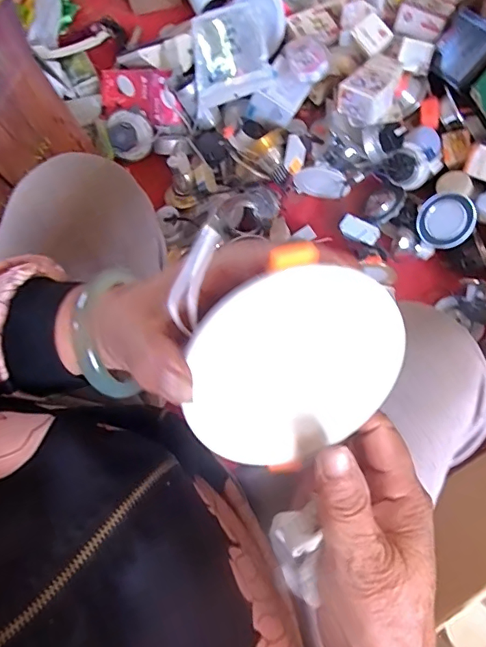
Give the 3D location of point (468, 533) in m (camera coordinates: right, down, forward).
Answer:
(0.248, 0.228, 0.541)

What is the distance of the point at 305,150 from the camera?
0.853m

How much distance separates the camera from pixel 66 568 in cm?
22.5

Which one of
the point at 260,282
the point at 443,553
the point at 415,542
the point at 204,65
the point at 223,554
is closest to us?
the point at 260,282

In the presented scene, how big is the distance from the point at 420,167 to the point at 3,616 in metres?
0.829

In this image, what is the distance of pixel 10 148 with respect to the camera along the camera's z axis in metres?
0.658

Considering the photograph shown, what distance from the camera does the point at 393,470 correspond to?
24.0 centimetres

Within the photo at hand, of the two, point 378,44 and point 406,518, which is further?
point 378,44

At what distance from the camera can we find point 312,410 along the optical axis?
0.238m

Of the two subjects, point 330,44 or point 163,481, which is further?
point 330,44

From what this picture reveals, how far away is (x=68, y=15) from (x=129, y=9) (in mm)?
139

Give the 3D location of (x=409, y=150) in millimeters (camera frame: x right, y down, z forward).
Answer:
(289, -301, 806)

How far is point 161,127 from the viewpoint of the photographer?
3.088 feet

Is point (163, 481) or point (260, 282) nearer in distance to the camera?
point (260, 282)

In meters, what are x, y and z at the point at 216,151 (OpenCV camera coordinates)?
(-0.049, -0.327, 0.908)

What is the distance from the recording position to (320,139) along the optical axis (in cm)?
86.6

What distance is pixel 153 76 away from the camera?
36.03 inches

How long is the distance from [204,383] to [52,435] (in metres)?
0.107

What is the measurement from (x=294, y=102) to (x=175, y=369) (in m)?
0.787

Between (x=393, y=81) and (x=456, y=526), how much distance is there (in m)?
0.650

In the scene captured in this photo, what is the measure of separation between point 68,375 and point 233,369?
0.130 metres

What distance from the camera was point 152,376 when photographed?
0.647 feet

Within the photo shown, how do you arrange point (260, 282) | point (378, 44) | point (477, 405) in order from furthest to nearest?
1. point (378, 44)
2. point (477, 405)
3. point (260, 282)
